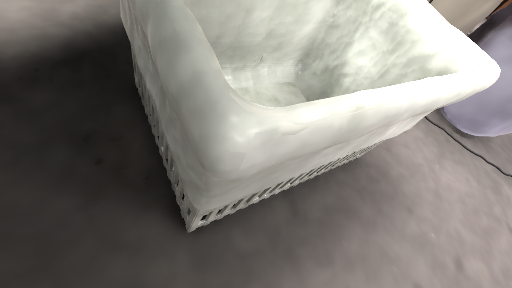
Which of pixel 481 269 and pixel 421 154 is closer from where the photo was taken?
pixel 481 269

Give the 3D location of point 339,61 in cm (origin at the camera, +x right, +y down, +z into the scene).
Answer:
(20.3, -20.1, 54.5)

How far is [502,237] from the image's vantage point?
0.607 m

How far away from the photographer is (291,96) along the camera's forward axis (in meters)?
0.605

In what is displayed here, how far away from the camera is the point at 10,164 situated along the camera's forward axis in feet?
1.048

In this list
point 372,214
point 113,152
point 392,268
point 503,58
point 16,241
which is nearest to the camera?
point 16,241

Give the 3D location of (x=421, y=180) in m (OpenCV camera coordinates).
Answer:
(0.455, 0.100, 0.616)

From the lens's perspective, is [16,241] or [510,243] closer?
[16,241]

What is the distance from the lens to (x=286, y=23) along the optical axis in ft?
1.621

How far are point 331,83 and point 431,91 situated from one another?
1.271 feet

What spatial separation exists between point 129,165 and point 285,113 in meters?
0.342

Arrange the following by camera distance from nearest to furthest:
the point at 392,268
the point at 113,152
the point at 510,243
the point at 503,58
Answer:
the point at 113,152 < the point at 392,268 < the point at 510,243 < the point at 503,58

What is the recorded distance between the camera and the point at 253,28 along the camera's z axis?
46.2 centimetres

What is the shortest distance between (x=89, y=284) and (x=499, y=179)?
3.756 feet

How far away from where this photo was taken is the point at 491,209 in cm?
65.7

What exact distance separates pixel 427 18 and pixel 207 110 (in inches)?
18.53

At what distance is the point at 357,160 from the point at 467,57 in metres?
0.289

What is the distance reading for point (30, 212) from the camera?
0.983 ft

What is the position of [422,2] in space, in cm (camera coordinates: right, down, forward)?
(29.4, -25.0, 39.5)

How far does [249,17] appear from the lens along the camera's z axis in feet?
1.434

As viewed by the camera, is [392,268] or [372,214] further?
[372,214]

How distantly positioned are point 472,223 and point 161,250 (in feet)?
2.507

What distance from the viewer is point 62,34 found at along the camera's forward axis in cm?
46.4
